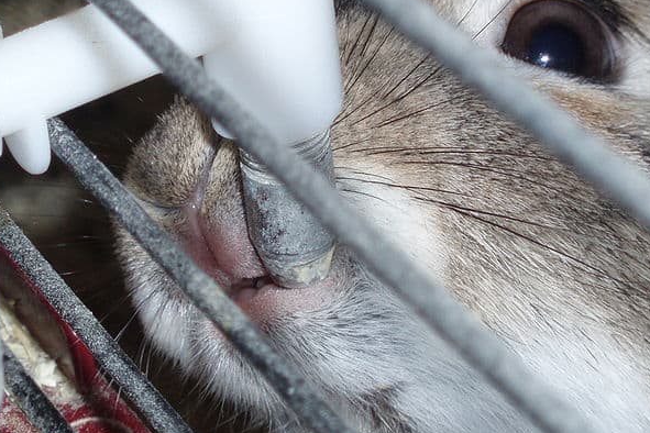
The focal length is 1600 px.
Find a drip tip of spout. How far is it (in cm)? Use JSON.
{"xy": [287, 220], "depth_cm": 22.1}
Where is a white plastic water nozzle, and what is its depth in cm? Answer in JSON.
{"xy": [204, 19], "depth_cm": 20.4}
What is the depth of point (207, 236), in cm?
23.5
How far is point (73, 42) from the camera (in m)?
0.206
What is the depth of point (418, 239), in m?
0.244
